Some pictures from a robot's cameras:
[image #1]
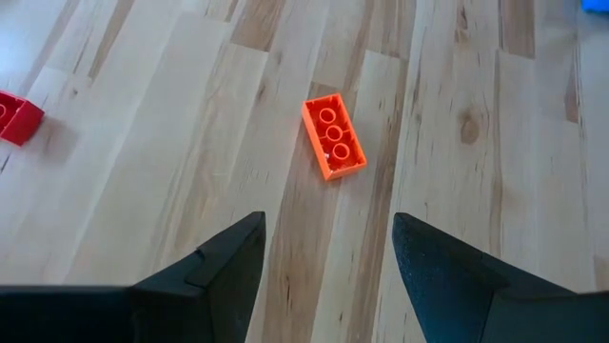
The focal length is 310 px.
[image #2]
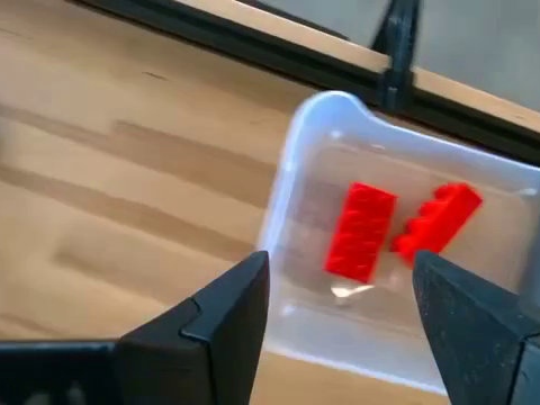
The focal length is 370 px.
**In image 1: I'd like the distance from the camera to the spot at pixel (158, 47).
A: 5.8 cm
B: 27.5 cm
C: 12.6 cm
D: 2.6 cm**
B

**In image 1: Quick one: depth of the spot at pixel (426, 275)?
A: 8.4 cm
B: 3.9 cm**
A

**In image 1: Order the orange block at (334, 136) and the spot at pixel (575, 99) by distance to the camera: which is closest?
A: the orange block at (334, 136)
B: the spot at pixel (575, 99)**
A

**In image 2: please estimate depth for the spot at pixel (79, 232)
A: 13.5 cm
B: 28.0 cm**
B

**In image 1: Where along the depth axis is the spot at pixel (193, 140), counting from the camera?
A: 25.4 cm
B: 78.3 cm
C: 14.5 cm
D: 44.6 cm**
A

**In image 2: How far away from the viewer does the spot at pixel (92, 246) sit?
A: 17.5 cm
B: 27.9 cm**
B

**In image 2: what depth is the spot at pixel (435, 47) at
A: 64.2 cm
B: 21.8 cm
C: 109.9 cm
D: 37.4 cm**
C

